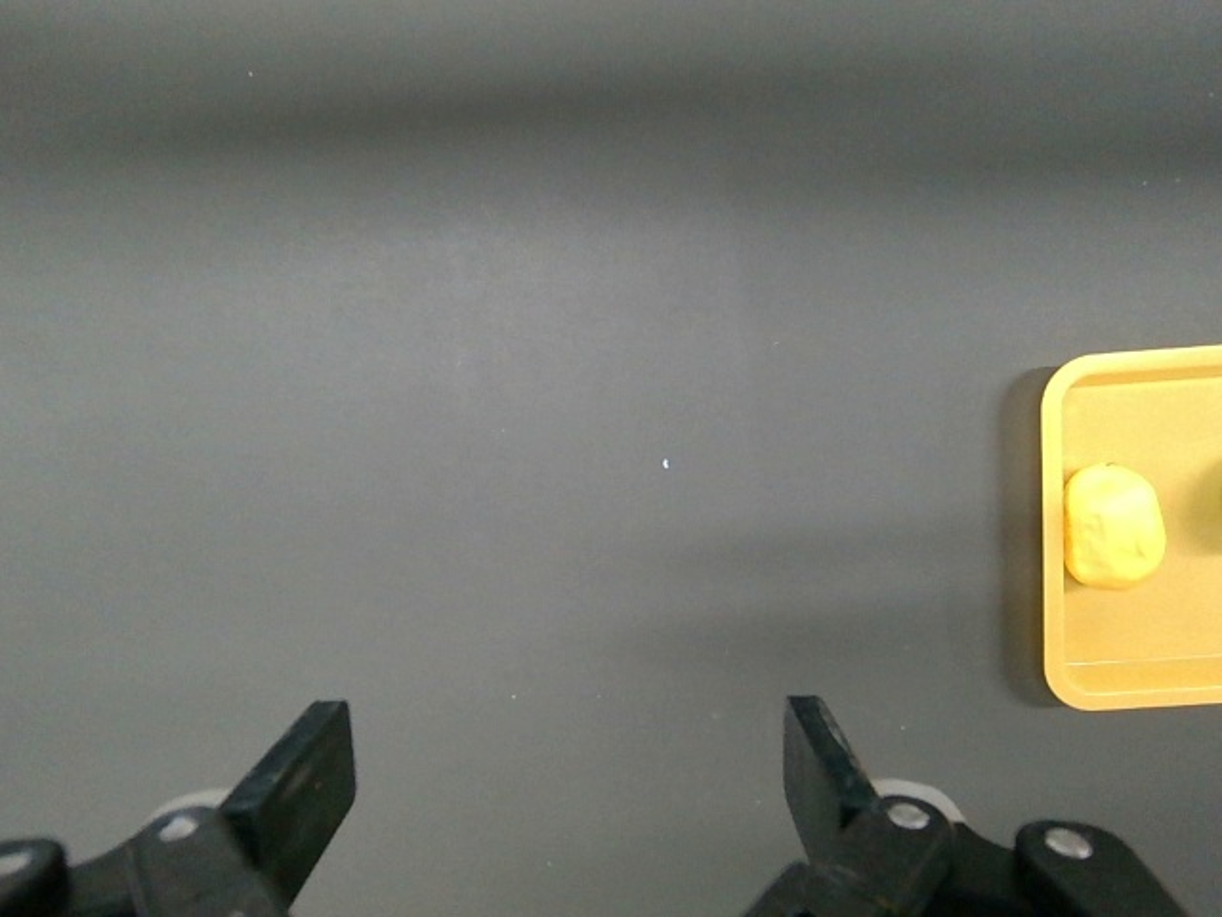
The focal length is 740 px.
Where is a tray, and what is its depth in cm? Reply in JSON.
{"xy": [1142, 411], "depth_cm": 54.6}
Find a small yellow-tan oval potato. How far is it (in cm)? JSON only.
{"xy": [1114, 516], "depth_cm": 50.6}
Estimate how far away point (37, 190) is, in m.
0.554
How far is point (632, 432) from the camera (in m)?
0.562
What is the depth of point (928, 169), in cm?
53.5
